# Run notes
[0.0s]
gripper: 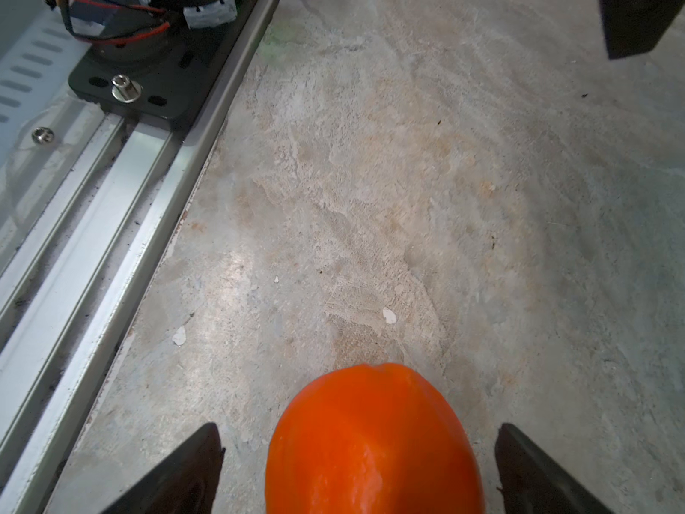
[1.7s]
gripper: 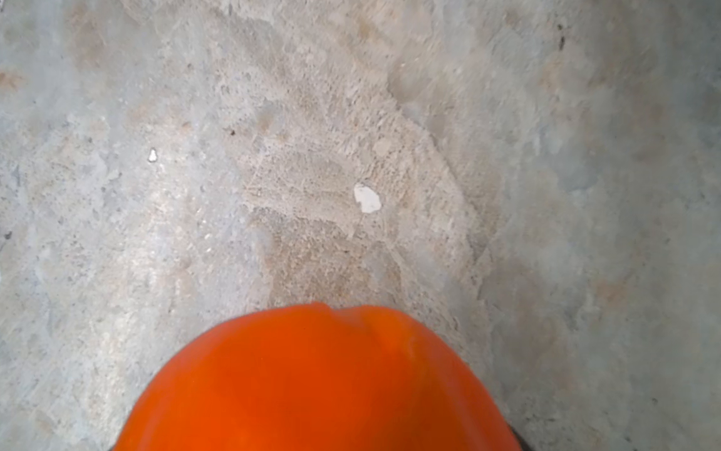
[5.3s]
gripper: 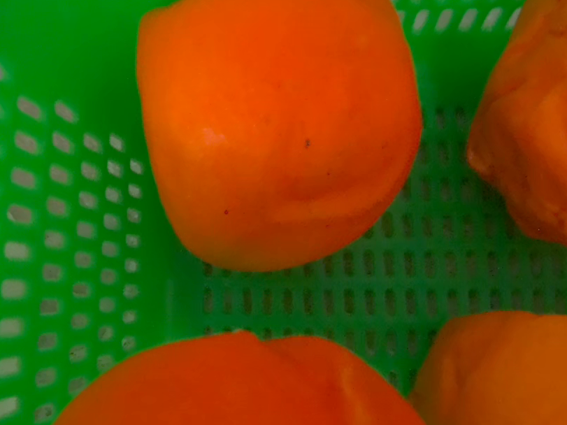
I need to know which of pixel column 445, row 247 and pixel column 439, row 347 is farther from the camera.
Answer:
Pixel column 445, row 247
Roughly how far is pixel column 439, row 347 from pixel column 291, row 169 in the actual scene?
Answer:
5.4 centimetres
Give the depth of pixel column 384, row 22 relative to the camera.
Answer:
10.7 centimetres
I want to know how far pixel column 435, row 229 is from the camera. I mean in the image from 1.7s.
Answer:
13.2 centimetres
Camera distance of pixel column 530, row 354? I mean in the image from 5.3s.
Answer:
10.2 centimetres
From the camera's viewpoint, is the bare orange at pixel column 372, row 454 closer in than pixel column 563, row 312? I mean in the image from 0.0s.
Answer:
Yes
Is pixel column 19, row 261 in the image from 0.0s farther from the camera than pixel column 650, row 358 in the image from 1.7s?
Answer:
Yes
